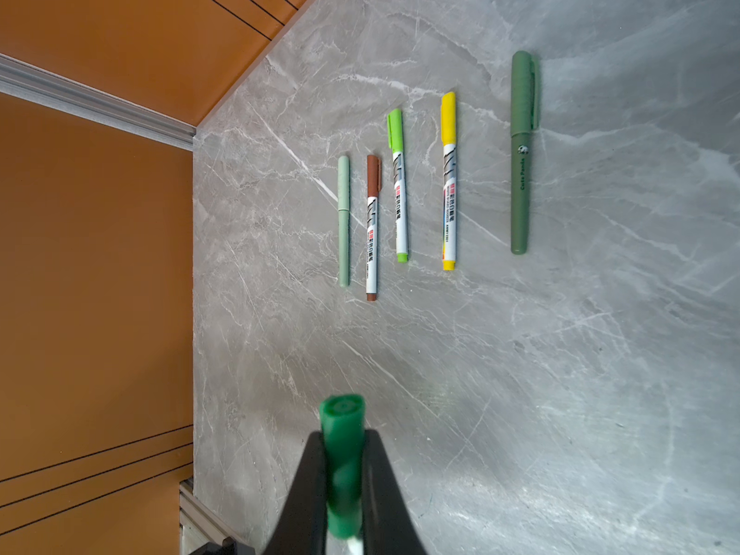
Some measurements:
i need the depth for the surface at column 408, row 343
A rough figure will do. 30 cm from the camera.
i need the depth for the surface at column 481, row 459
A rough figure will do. 25 cm from the camera.
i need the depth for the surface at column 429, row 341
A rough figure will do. 28 cm from the camera.
